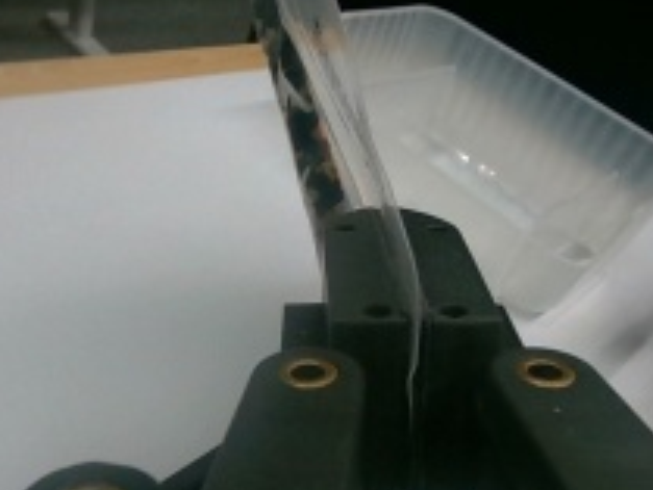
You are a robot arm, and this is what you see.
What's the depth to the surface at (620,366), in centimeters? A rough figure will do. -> 41 cm
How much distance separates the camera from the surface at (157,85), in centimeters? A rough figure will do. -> 51 cm
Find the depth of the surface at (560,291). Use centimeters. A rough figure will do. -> 40 cm
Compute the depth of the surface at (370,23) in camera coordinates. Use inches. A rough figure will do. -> 19 in
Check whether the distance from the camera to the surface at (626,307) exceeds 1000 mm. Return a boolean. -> False
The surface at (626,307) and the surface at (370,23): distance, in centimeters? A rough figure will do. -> 26 cm
